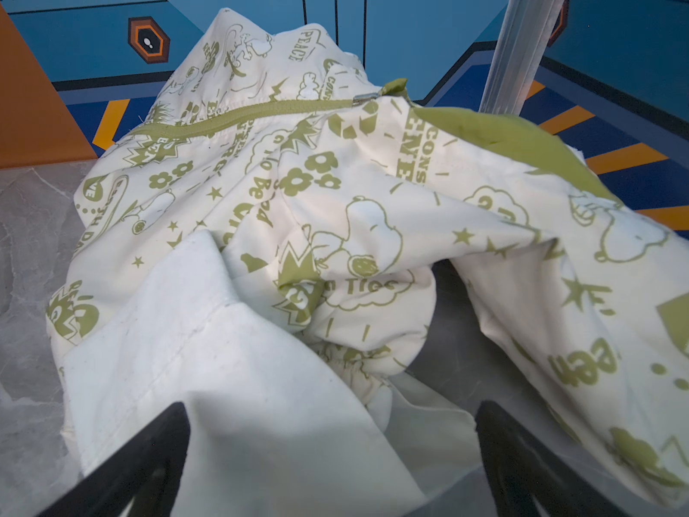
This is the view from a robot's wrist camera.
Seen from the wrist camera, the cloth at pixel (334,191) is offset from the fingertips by 3 millimetres to the right.
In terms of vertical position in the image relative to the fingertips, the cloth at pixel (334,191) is further up.
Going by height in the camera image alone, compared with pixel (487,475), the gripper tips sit higher.
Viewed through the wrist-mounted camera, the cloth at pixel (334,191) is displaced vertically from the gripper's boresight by 51 millimetres up.
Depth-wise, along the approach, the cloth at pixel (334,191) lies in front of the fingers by 68 millimetres.
